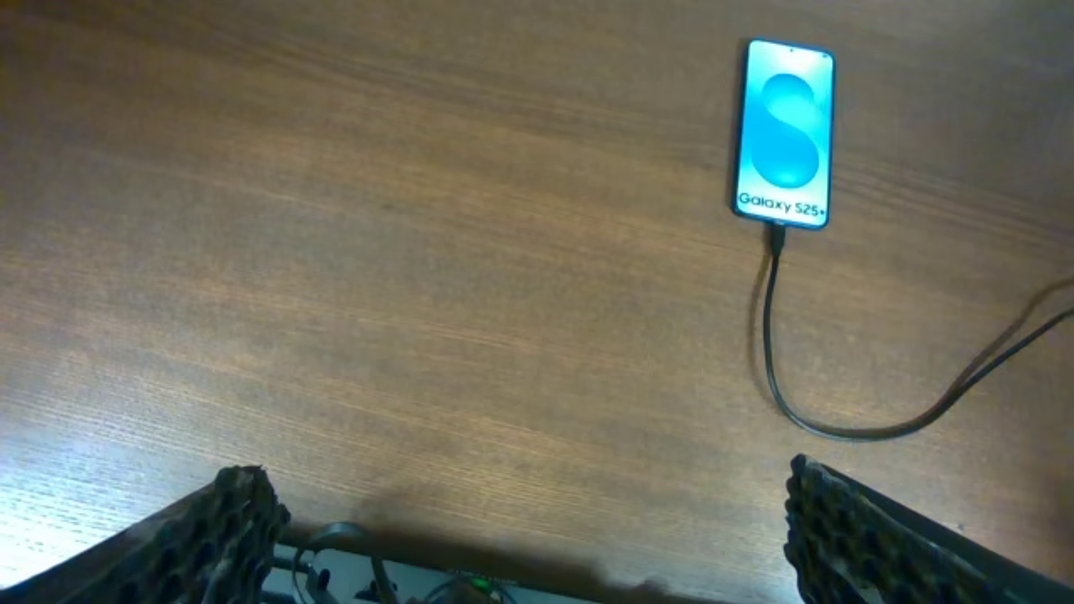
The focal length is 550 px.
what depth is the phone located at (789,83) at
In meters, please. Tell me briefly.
From the lens, the phone located at (789,83) is about 0.439 meters away.
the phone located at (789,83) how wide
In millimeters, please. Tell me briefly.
The phone located at (789,83) is approximately 73 millimeters in width.
